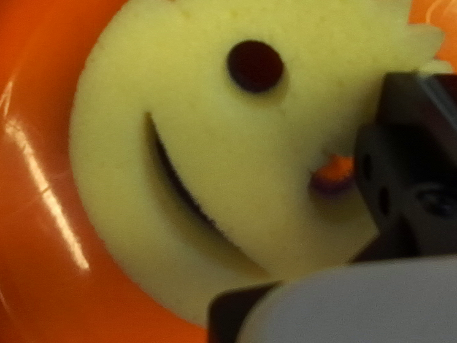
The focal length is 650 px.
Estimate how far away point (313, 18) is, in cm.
15.5
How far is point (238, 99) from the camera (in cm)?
16.1
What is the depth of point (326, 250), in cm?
16.3
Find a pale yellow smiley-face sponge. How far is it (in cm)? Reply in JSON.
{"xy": [165, 110], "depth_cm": 16.5}
